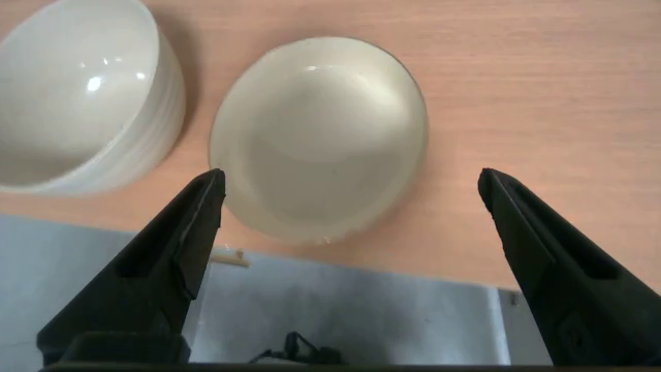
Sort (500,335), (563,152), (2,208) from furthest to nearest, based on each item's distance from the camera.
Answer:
(500,335), (2,208), (563,152)

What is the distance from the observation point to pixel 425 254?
0.720 ft

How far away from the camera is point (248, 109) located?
0.27 m

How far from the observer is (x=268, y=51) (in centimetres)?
31.5

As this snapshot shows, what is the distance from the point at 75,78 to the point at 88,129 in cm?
4.7

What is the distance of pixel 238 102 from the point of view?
26.6cm

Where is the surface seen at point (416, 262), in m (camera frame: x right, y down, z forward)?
(0.056, 0.051, 0.218)

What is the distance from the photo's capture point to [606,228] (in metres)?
0.20

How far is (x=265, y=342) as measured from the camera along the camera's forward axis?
975 mm

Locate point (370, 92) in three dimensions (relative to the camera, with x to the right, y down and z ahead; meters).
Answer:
(0.030, -0.072, 0.262)

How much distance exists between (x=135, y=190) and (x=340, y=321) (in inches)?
30.70

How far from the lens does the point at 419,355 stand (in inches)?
34.33

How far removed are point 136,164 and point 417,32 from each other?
0.24 m

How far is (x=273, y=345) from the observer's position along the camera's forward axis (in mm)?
969

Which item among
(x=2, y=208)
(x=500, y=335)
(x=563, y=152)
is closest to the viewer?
(x=563, y=152)

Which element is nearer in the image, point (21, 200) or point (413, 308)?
point (21, 200)

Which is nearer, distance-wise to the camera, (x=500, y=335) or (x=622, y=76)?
(x=622, y=76)

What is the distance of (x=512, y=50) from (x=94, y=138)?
1.146 feet

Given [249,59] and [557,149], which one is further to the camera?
[249,59]

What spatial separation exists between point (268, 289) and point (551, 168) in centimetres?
91.1

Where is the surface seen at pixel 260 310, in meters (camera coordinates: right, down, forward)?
(-0.208, 0.374, 0.998)

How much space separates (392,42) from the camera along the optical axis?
28.8cm

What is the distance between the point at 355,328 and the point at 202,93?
0.80m
